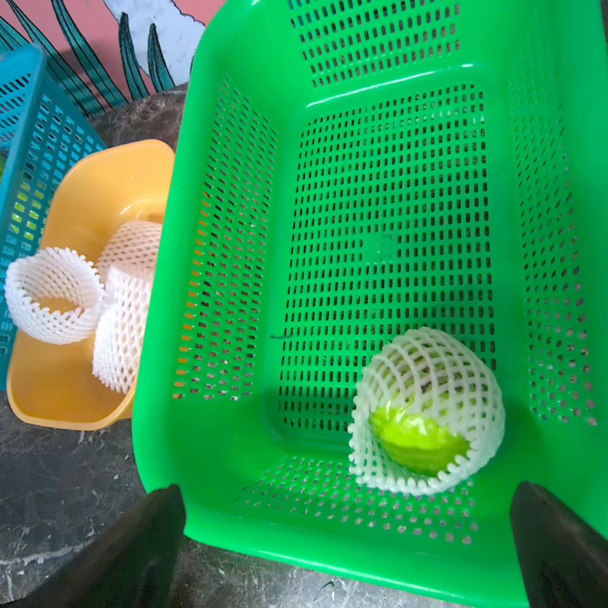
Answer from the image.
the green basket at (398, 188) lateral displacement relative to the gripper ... right: 4.6 cm
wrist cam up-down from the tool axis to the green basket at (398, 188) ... up: 4.6 cm
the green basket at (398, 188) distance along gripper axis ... 24.1 cm
